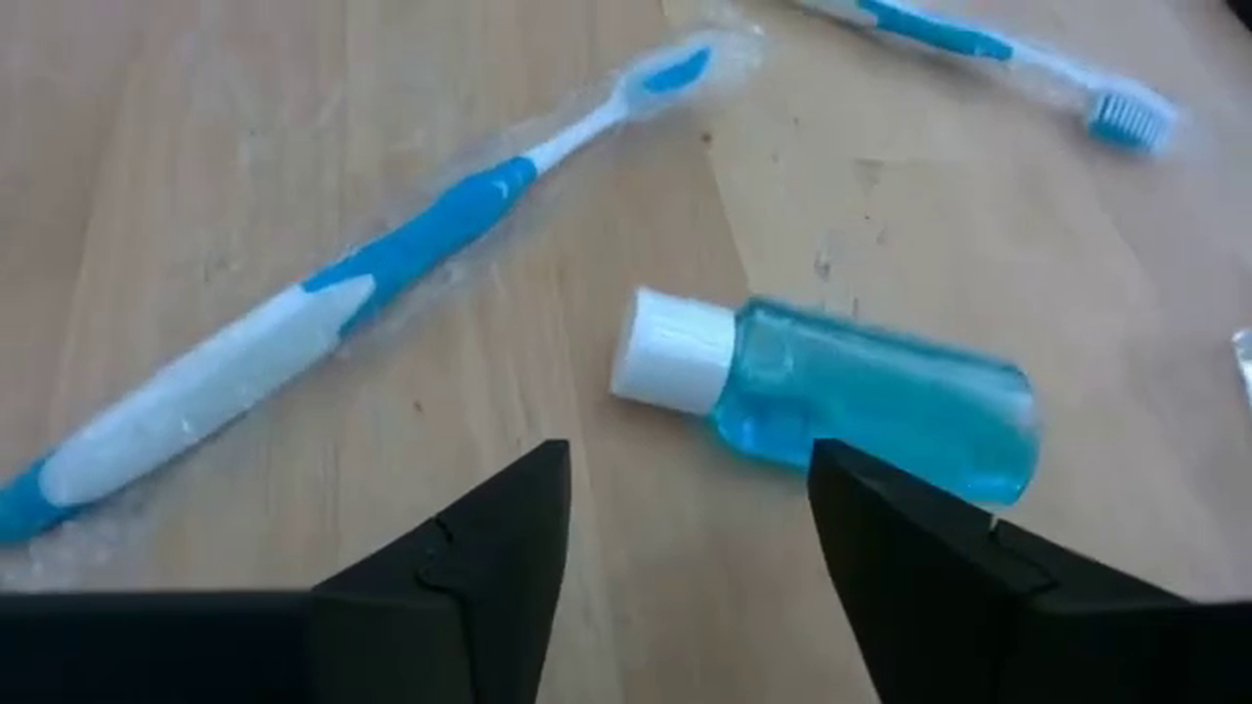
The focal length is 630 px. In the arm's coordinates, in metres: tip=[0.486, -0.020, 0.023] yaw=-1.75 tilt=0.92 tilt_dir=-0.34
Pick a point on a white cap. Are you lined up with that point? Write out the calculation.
White cap: pixel (675, 343)
Spot straight below the gripper: (659, 501)
Gap right in the image: about -0.001 m
Gap up in the image: about 0.024 m
Image right, in the arm's axes = (cos(yaw), sin(yaw)) = (cos(-1.75), sin(-1.75)) = (-0.178, -0.984)
Image up, in the arm's axes = (-sin(yaw), cos(yaw)) = (0.984, -0.178)
Move = gap right * image right + gap up * image up = -0.001 * (-0.178, -0.984) + 0.024 * (0.984, -0.178) = (0.024, -0.003) m
Target = tip + move = (0.486, -0.020) + (0.024, -0.003) = (0.510, -0.023) m
Length of the move = sqrt(0.024^2 + (-0.003)^2) = 0.024 m
Lined up (within 0.02 m)? 0.024 >= 0.02, so no
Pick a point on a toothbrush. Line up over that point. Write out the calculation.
Toothbrush: pixel (216, 382)
Spot straight below the gripper: (659, 501)
Gap right in the image: about -0.081 m
Gap up in the image: about 0.011 m
Image right, in the arm's axes = (cos(yaw), sin(yaw)) = (cos(-1.75), sin(-1.75)) = (-0.178, -0.984)
Image up, in the arm's axes = (-sin(yaw), cos(yaw)) = (0.984, -0.178)
Move = gap right * image right + gap up * image up = -0.081 * (-0.178, -0.984) + 0.011 * (0.984, -0.178) = (0.025, 0.078) m
Target = tip + move = (0.486, -0.020) + (0.025, 0.078) = (0.511, 0.058) m
Length of the move = sqrt(0.025^2 + 0.078^2) = 0.082 m
Lined up to begin with (within 0.02 m)? 0.082 >= 0.02, so no
